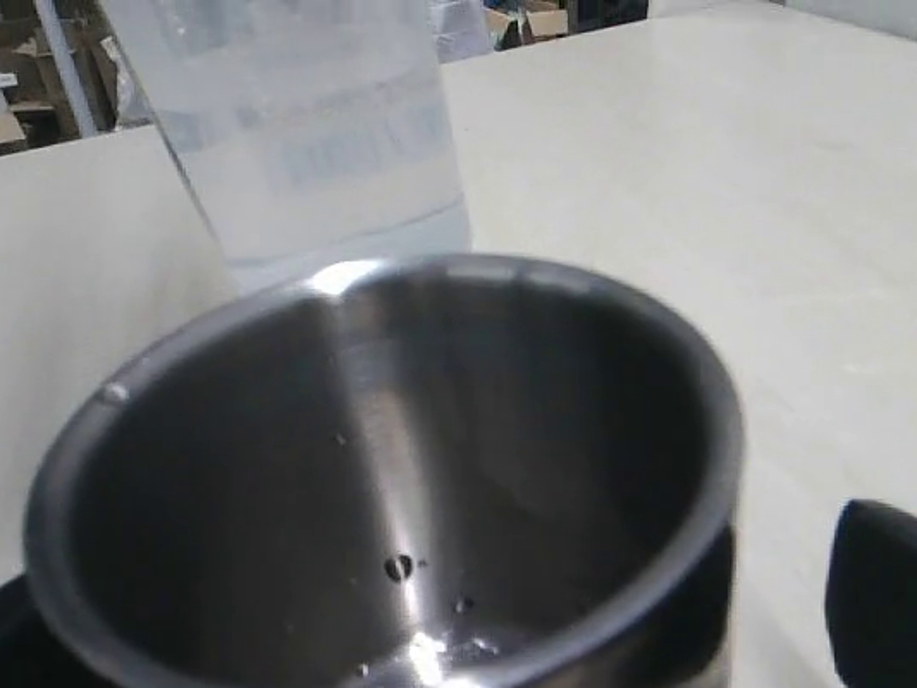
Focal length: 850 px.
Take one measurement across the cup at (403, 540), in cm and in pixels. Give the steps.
Physical size ≈ 6.6 cm
Edges: (24, 540), (735, 540)
Size in pixels = 735 − 24 = 711 px
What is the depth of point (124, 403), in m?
0.099
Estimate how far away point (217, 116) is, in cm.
19.2
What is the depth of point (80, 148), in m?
0.481
